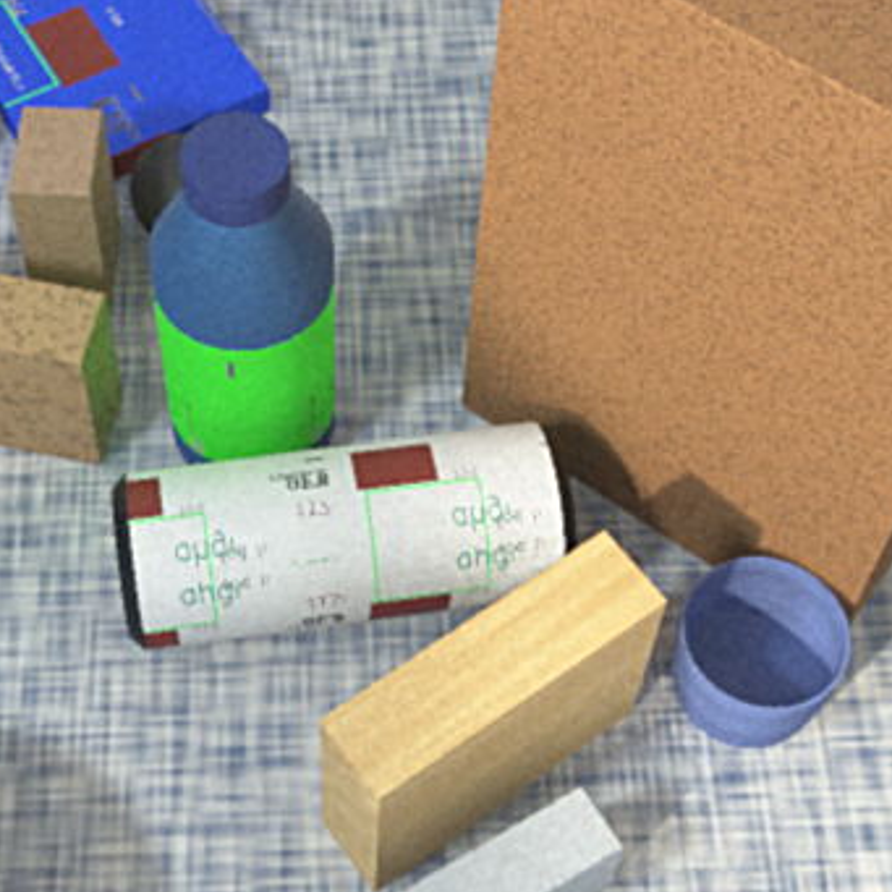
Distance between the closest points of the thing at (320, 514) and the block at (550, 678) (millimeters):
9 millimetres
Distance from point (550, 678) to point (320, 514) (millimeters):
90 millimetres
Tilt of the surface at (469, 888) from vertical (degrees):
90 deg
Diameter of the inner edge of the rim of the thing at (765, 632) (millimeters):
47 millimetres
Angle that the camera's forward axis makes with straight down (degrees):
31 deg
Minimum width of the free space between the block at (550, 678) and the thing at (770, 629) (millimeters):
12 millimetres
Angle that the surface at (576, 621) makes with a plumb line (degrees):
90 deg
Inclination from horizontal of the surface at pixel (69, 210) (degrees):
90 deg
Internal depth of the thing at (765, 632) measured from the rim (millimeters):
30 millimetres
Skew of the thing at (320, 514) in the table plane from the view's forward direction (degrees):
76 deg
